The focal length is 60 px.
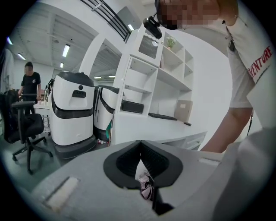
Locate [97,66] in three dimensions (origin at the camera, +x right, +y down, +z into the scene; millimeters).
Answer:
(-2535, -2618, 3191)

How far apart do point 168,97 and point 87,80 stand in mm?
1222

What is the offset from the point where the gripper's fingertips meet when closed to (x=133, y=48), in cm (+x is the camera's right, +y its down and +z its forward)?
(-5.0, -56.7, 32.7)

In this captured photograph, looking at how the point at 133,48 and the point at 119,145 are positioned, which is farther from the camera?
the point at 133,48

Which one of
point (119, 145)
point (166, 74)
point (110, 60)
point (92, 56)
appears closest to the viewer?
point (119, 145)

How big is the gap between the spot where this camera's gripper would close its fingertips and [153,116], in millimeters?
624

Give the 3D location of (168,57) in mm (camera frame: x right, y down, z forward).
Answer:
(398, -695, 697)

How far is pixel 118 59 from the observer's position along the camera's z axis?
91.56 inches

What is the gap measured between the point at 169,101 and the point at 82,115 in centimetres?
128.5

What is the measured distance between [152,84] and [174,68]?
2.031 ft

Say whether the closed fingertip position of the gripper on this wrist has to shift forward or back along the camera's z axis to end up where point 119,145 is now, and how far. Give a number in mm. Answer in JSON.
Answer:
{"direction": "back", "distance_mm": 21}

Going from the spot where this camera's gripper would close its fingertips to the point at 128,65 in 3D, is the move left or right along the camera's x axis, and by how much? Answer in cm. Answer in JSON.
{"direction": "left", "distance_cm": 9.0}

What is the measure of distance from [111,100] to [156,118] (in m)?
0.825

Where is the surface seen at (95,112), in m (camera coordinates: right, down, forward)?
(-0.831, 0.072, 1.112)

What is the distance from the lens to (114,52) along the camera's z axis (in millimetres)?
1711

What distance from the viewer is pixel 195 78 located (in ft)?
2.512

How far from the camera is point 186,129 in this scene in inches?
18.67

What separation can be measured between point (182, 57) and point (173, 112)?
89.0 centimetres

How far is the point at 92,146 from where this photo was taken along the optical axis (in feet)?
2.561

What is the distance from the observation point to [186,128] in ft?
1.670

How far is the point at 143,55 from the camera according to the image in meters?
0.476

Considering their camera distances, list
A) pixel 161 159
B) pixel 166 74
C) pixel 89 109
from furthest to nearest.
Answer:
pixel 89 109
pixel 166 74
pixel 161 159

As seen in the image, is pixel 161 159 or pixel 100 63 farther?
pixel 100 63

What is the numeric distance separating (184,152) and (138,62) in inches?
26.39

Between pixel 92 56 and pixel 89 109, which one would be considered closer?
pixel 89 109

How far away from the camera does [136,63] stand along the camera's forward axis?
1.768 ft

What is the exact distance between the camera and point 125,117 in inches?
17.32
